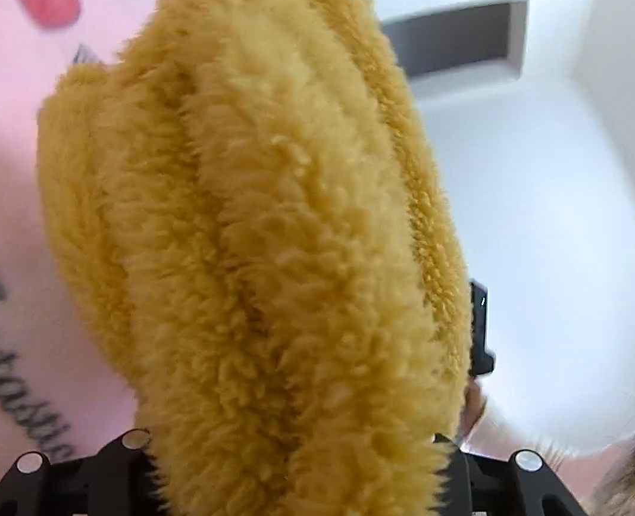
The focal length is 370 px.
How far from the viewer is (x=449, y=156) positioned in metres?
2.540

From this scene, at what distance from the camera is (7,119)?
0.208 meters

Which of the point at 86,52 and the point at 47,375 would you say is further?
the point at 86,52

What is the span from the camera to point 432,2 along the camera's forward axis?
5.892ft

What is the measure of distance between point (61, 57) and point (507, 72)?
10.126 feet

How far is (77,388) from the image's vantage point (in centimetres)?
24.3

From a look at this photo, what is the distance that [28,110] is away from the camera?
0.751ft

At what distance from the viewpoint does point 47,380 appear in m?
0.216

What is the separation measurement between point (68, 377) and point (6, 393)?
6.8 cm

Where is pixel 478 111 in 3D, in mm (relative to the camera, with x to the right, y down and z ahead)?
(1255, -1141, 2493)

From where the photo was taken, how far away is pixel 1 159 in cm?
20.4

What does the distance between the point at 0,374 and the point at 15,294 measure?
0.208 feet

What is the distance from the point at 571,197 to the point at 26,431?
9.048 feet

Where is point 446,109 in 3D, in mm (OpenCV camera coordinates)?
(1026, -1182, 2622)

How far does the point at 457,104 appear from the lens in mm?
2587

